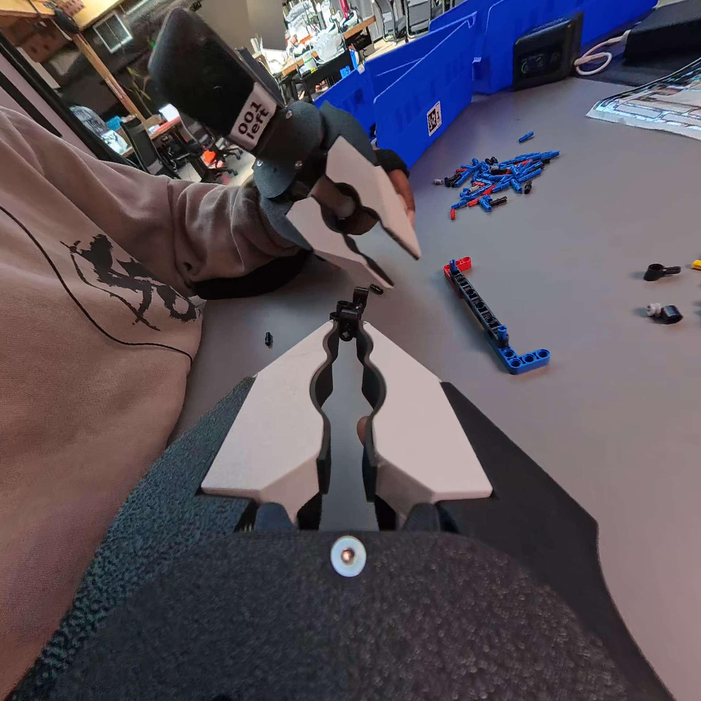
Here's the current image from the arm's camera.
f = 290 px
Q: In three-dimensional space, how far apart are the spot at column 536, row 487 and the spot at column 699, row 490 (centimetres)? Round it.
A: 12 cm
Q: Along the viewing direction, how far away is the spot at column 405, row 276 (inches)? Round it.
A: 11 in
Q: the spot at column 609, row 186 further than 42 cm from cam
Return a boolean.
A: false
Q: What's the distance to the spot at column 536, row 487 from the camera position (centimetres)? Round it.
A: 6 cm
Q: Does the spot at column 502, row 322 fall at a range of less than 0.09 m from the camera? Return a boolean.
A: false
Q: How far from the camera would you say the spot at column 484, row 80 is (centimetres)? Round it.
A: 48 cm
